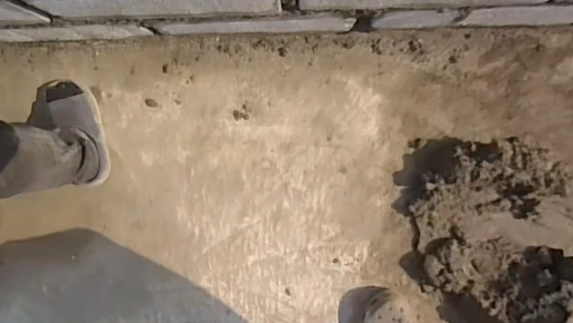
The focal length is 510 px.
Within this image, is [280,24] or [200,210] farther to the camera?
[200,210]

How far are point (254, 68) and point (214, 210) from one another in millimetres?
321

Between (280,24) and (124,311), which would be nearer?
(280,24)

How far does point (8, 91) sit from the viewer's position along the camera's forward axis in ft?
3.601

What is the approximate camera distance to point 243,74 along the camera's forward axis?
109.9cm

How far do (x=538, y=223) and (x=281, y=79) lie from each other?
0.597 meters

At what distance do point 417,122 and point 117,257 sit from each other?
71.7 centimetres

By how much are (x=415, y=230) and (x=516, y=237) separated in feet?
0.645

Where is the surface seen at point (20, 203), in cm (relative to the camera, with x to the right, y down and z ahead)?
(-60.4, 9.6, 111.3)

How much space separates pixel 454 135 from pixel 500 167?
0.386ft

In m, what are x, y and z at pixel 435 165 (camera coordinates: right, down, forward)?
(0.296, 0.004, 1.076)

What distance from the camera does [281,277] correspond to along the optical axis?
113.7cm

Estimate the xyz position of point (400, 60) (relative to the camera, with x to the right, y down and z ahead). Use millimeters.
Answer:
(237, -216, 1093)

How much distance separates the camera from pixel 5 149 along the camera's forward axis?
767 millimetres

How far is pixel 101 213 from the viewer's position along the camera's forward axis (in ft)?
3.731

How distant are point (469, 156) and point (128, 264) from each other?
0.756 m

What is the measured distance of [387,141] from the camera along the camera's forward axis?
43.66 inches

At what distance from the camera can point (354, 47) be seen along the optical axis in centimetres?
109.3

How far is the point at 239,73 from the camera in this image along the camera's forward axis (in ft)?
3.600

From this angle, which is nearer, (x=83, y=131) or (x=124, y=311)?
(x=83, y=131)

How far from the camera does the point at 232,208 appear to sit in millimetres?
1121
